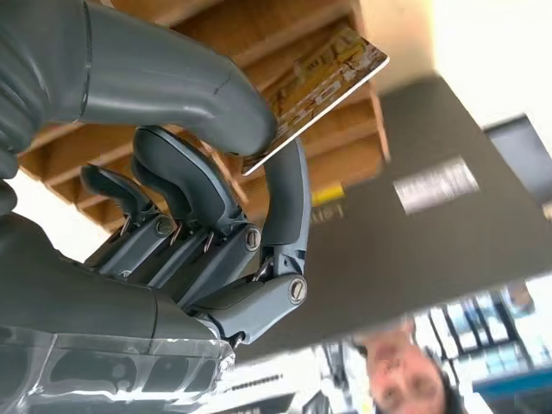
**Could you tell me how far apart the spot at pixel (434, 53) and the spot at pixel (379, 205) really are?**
17.1 centimetres

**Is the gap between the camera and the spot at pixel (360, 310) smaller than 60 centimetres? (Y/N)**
Y

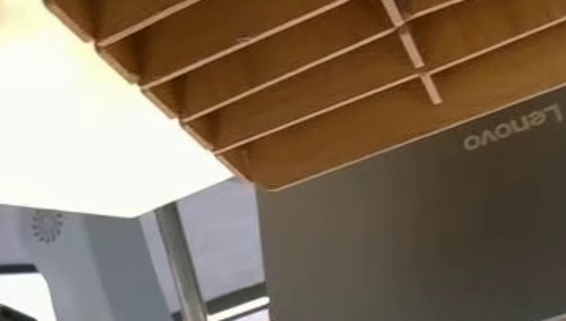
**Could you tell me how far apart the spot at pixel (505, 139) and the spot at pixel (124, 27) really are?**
23.8 centimetres

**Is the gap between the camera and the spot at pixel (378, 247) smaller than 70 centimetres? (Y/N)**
Y

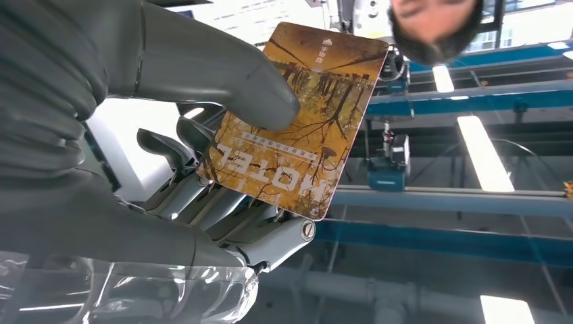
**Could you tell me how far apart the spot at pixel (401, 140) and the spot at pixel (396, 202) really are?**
48.1 centimetres

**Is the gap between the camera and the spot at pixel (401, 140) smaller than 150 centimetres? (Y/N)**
N

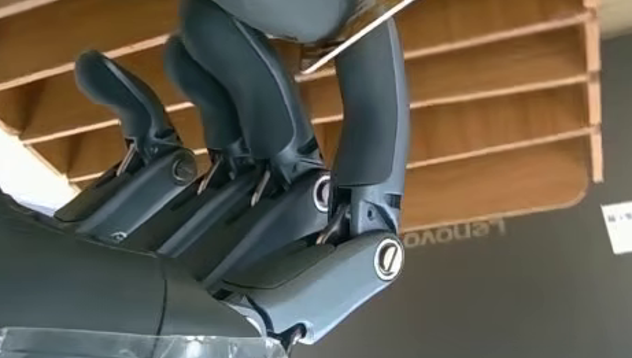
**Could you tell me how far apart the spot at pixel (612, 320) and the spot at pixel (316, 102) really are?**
18.6 centimetres

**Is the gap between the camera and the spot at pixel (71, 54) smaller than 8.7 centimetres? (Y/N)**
N

